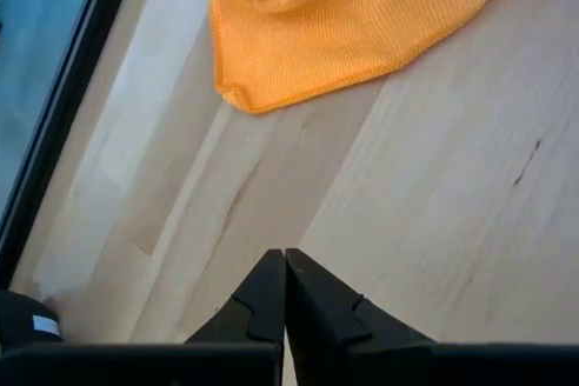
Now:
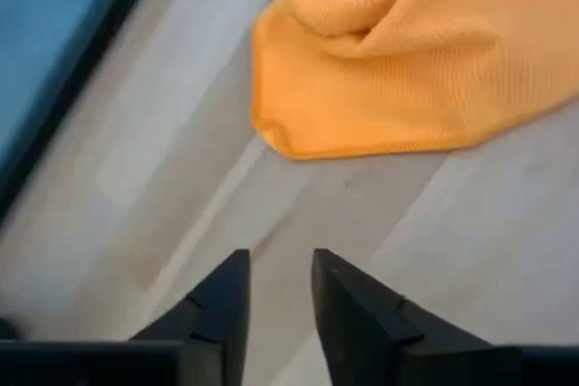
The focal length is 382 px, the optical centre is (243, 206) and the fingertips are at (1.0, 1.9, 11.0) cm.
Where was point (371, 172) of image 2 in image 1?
[322, 111]
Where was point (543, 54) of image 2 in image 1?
out of view
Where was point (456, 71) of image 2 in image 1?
[370, 0]
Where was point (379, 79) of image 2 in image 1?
[310, 24]
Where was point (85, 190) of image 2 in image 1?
[93, 175]
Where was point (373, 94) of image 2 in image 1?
[308, 39]
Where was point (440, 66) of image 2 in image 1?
out of view
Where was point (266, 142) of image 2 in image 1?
[231, 104]
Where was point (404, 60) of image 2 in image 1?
[325, 1]
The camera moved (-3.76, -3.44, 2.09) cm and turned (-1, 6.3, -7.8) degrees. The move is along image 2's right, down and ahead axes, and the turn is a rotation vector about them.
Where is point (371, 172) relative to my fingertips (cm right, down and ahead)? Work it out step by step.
Match in image 1: (322, 111)
Lens distortion: small
Corrected for the turn = (322, 111) rotated by (1, -6.3, 7.8) degrees = (292, 114)
Shift in x = 292 - 371 = -79 px
Pixels from centre = 292 - 243 = 49 px
Depth = (focal length · move right - pixels from centre · move ahead) / shift = (382 · (-3.76) - 49 · 2.09) / (-79) = (-1436.32 - 102.41) / (-79) = -1538.73 / (-79) = 19.5 cm
Right of the camera = (x - centre x) · depth / focal length = (371 - 243) · 19.5 / 382 = 6.5 cm
Down from the camera = (y - centre y) · depth / focal length = (172 - 206) · 19.5 / 382 = -1.7 cm
Offset = (right, down, depth) - fingertips = (6.5, -1.7, 19.5) - (1.0, 1.9, 11.0) = (5.5, -3.6, 8.5) cm
Would closing now pinch that exact spot? no
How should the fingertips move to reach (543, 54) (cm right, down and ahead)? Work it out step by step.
Match in image 1: out of view, so can't triangulate
Depth ≈ 14.6 cm
Right of the camera ≈ 11.6 cm
Down from the camera ≈ -5.9 cm
Offset = (right, down, depth) - fingertips = (11.6, -5.9, 14.6) - (1.0, 1.9, 11.0) = (10.6, -7.8, 3.6) cm
Would closing now pinch that exact spot? no
